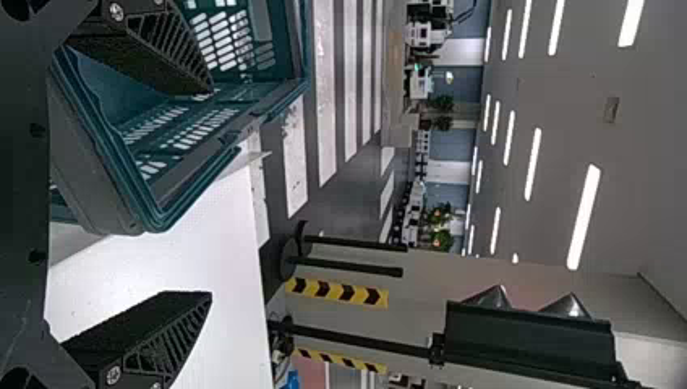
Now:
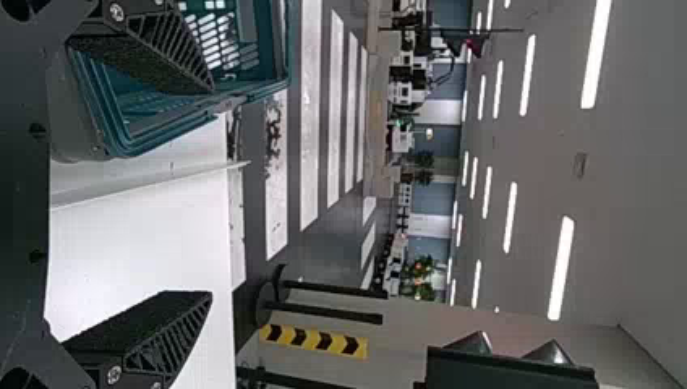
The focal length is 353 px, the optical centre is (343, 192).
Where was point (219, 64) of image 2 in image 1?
[234, 64]
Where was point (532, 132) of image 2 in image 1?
[560, 73]
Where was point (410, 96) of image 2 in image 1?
[429, 37]
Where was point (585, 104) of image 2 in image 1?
[623, 42]
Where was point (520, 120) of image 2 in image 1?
[548, 61]
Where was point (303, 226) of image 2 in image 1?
[323, 181]
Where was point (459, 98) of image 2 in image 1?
[482, 35]
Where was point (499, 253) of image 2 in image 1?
[520, 201]
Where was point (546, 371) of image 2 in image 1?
[564, 325]
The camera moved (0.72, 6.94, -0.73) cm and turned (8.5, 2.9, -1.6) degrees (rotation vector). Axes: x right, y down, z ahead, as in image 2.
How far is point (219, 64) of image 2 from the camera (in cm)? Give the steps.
Match in image 1: (234, 64)
Lens distortion: small
Corrected for the turn = (234, 64) rotated by (-8.5, -2.9, 1.6) degrees = (222, 116)
Disparity in y = 116 - 64 = 52 px
Pixels from centre = 116 - 192 = -76 px
Depth = (focal length · move down - pixels from centre · move ahead) / disparity = (353 · 6.94 - (-76) · (-0.73)) / 52 = (2449.82 - 55.48) / 52 = 2394.34 / 52 = 46.0 cm
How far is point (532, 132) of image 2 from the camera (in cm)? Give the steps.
Match in image 1: (560, 73)
Lens distortion: small
Corrected for the turn = (560, 73) rotated by (-8.5, -2.9, 1.6) degrees = (531, 137)
Disparity in y = 137 - 132 = 5 px, too small to triangulate
Depth ≈ 535.0 cm
